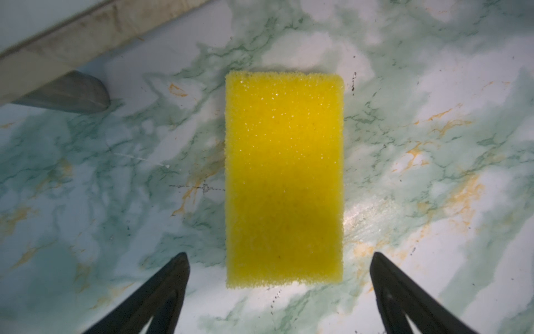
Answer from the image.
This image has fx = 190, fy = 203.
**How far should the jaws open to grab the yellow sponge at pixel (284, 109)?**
6.7 cm

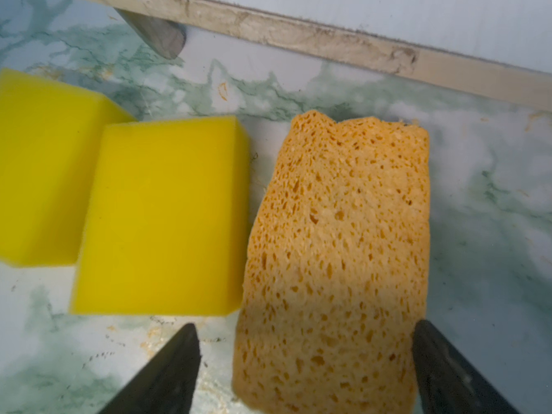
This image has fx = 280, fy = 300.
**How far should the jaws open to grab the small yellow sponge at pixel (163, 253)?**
7.5 cm

